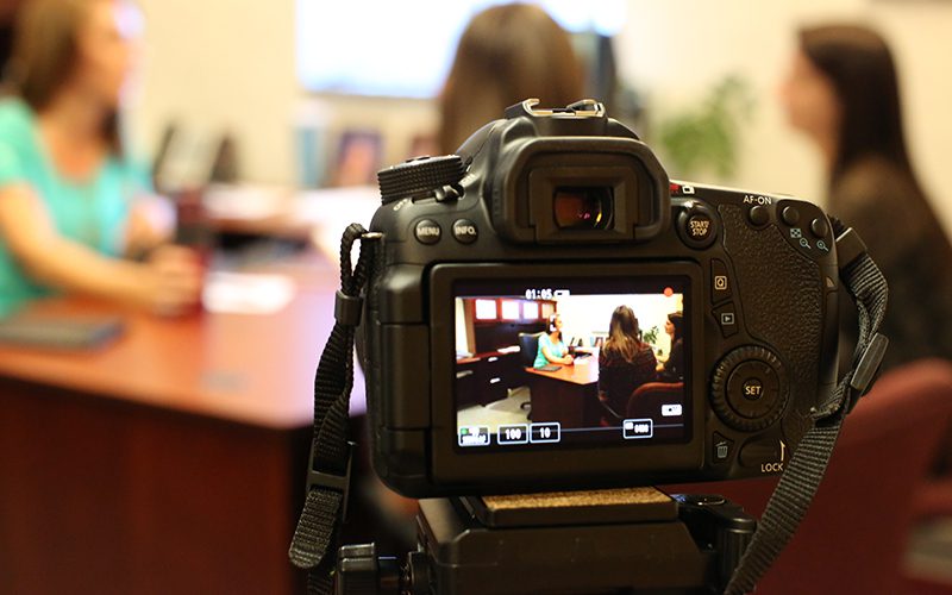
Query: Measure the straight-line distance from the dslr camera near (589, 314) to the camera lcd screen near (570, 363).
Result: 1.5 cm
Query: How far off is the camera lcd screen near (570, 363) from whoever took this picture?
Result: 43.6 cm
Query: How far into the scene is the control dial near (419, 177), counting from the camera?
Result: 44.1 cm
Query: how about the dslr camera near (589, 314), is it farther than 80 cm from the camera
Result: no
Query: How far from the control dial near (419, 177) is the camera strap buckle near (331, 478)?
Result: 9.1 cm
